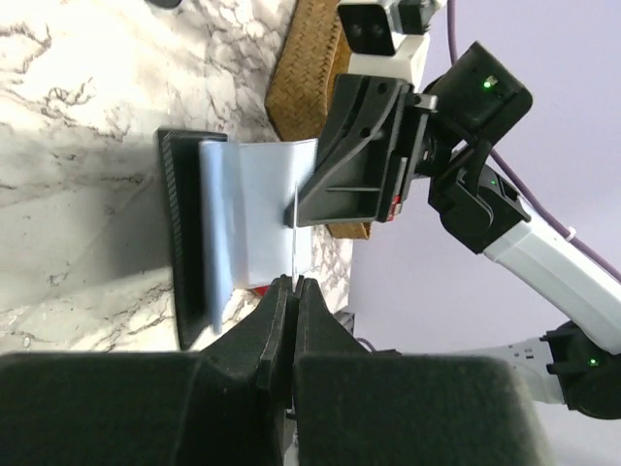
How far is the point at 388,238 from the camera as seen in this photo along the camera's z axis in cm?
85.2

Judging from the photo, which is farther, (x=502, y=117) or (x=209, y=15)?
(x=502, y=117)

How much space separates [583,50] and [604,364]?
2.168ft

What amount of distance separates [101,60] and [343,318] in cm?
69.2

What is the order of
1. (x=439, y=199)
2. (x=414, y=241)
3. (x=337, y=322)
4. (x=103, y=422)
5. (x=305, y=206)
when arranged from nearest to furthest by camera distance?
(x=103, y=422)
(x=337, y=322)
(x=305, y=206)
(x=439, y=199)
(x=414, y=241)

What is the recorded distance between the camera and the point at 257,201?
22.4cm

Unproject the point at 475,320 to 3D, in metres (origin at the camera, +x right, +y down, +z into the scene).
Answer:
(0.341, 0.175, 0.796)

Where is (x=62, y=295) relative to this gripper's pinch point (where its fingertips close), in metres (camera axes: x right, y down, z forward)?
(-0.119, 0.010, 0.039)

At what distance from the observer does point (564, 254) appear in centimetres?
34.8

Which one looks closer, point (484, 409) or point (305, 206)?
point (484, 409)

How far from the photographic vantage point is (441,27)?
0.826m

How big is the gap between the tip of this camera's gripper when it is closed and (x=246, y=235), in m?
0.088

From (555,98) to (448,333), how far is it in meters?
0.528

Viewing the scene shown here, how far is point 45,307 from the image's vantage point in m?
0.181

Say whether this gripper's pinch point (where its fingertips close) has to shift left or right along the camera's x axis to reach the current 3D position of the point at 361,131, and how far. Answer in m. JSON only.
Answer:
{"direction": "right", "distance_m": 0.039}

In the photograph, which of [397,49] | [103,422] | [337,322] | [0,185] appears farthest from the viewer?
[397,49]

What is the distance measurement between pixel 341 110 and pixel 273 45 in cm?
16.6

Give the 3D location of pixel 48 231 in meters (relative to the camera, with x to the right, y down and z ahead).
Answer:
(-0.126, -0.003, 0.178)

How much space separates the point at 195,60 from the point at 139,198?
111 millimetres

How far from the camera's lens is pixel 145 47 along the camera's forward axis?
8.83 inches

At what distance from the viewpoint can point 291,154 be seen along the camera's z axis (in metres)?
0.224

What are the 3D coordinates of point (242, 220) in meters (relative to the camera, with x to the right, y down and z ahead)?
(-0.042, -0.010, 0.225)

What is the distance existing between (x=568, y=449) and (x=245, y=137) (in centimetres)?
82.5

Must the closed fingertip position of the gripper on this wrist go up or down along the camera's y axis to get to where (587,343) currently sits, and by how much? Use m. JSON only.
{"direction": "down", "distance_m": 0.095}

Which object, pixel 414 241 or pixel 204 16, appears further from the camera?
pixel 414 241

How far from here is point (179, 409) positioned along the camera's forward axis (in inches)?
1.23

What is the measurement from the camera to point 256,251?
231mm
